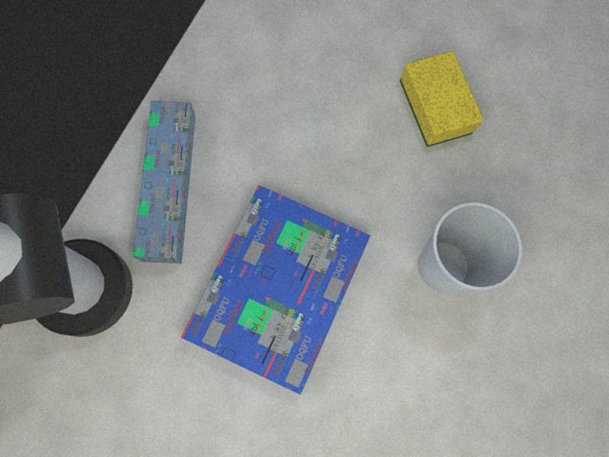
1. Where along the depth axis is the box near <165, 183>, counting from the camera in centimetres? Digits only.
59.0
2. Report the depth value at point <323, 53>. In centimetres, please. Digits only.
68.2
3. What's the range from the camera to the cup near <470, 250> in centimetres? Digits only.
60.1
4. At what distance from the camera does point <25, 326> appear in centimetres? Digits only.
58.0
5. Depth estimate for the sponge near <440, 98>, please. In centimetres, please. Digits only.
63.0
6. closer to camera: point <143, 19> or point <39, 432>?
point <39, 432>
